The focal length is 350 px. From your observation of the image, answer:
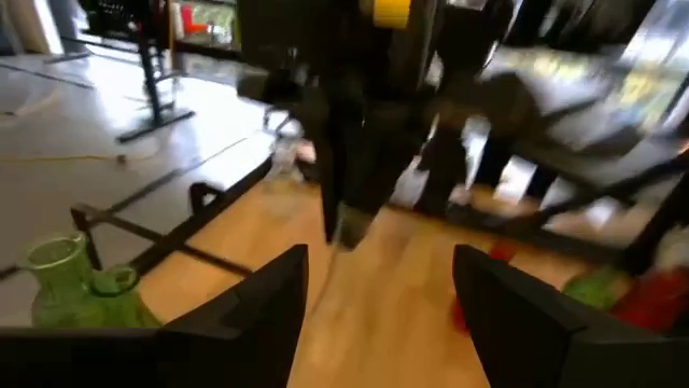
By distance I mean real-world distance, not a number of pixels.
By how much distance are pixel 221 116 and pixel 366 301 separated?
9.307 feet

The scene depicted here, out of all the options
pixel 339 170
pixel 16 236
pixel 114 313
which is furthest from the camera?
pixel 16 236

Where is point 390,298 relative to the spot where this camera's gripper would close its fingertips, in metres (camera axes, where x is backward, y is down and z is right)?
(-0.404, 0.129, 0.052)

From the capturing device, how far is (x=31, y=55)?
353.3 cm

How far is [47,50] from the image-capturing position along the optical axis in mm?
3472

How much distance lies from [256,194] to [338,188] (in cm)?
52.4

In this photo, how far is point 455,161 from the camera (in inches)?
23.84

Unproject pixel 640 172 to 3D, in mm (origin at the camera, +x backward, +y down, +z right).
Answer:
(-540, -38, 457)

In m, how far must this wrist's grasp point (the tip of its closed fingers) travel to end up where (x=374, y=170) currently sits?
0.091

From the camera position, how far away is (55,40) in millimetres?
3446

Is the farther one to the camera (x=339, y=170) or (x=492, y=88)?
(x=339, y=170)

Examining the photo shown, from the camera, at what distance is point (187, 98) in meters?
3.208

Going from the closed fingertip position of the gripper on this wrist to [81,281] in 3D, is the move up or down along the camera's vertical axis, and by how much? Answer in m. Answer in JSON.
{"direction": "down", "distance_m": 0.054}

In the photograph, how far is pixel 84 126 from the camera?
2559 mm

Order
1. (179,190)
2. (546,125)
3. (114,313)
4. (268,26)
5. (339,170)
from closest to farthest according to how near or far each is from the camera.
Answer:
(268,26), (339,170), (114,313), (546,125), (179,190)

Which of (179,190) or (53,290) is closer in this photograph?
(53,290)

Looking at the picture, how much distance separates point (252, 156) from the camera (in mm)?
2466

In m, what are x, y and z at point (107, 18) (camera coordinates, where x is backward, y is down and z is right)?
(-1.927, -0.997, -1.344)

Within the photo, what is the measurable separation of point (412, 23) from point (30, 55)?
4886mm

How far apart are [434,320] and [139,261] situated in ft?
1.418

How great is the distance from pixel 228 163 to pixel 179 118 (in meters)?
0.871

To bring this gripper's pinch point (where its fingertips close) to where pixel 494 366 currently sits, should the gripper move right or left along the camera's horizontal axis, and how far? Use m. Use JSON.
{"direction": "right", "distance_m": 0.025}

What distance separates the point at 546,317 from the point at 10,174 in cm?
276.0

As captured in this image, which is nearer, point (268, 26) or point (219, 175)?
point (268, 26)

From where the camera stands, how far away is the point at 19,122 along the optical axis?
98.05 inches

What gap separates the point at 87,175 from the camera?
207.2cm

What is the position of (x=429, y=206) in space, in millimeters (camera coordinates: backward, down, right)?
(-689, 18, 160)
